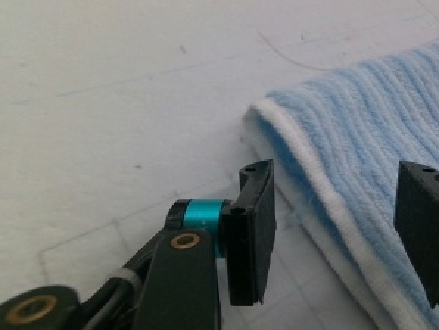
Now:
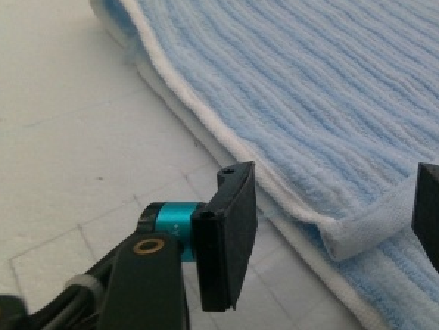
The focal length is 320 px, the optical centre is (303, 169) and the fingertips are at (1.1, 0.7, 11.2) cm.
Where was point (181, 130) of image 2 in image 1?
[228, 122]
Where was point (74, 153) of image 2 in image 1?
[111, 134]
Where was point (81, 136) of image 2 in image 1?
[119, 114]
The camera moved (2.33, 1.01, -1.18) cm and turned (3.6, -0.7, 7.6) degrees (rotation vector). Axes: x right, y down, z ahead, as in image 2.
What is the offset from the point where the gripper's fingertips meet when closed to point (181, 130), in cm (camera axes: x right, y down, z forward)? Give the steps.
Same point in image 1: (228, 122)
Lens distortion: small
Without the rotation = (228, 122) rotated by (-3.6, 0.7, -7.6) degrees = (228, 152)
Parallax in x = 228 − 181 = 47 px
Pixels from centre = 228 − 303 = -75 px
Depth = (focal length × move right − pixels from centre × move ahead) / parallax = (320 × 2.33 − (-75) × (-1.18)) / 47 = (745.6 − 88.5) / 47 = 657.1 / 47 = 14.0 cm
Right of the camera = (x − centre x) × depth / focal length = (181 − 303) × 14.0 / 320 = -5.3 cm
Down from the camera = (y − centre y) × depth / focal length = (130 − 169) × 14.0 / 320 = -1.7 cm
From the fingertips = (right, down, depth) − fingertips = (-5.3, -1.7, 14.0) − (1.1, 0.7, 11.2) = (-6.4, -2.4, 2.8) cm
Between the fingers? no
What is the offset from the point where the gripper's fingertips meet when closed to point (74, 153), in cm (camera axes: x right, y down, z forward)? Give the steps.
Same point in image 1: (111, 134)
Lens distortion: small
Without the rotation = (111, 134) rotated by (-3.6, 0.7, -7.6) degrees = (115, 179)
Parallax in x = 115 − 74 = 41 px
Pixels from centre = 115 − 303 = -188 px
Depth = (focal length × move right − pixels from centre × move ahead) / parallax = (320 × 2.33 − (-188) × (-1.18)) / 41 = (745.6 − 221.84) / 41 = 523.76 / 41 = 12.8 cm
Right of the camera = (x − centre x) × depth / focal length = (74 − 303) × 12.8 / 320 = -9.2 cm
Down from the camera = (y − centre y) × depth / focal length = (153 − 169) × 12.8 / 320 = -0.6 cm
From the fingertips = (right, down, depth) − fingertips = (-9.2, -0.6, 12.8) − (1.1, 0.7, 11.2) = (-10.3, -1.3, 1.6) cm
Between the fingers? no
